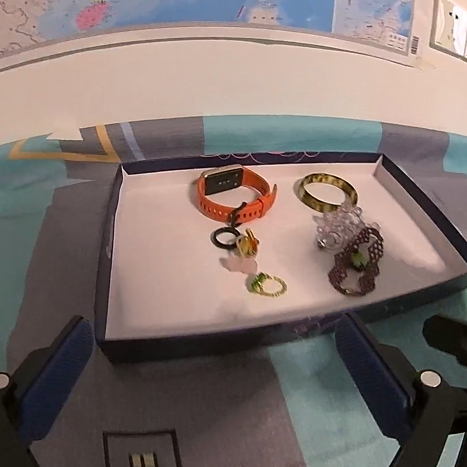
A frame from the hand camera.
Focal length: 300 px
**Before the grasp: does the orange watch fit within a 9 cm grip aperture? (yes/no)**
yes

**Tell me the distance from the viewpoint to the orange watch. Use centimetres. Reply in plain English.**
About 28.2 cm from the camera.

